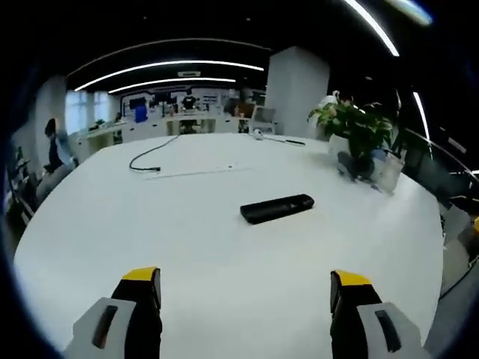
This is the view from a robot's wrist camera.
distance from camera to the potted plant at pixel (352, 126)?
roughly 19.2 in
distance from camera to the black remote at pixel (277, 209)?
roughly 11.0 in
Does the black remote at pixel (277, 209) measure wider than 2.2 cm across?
yes
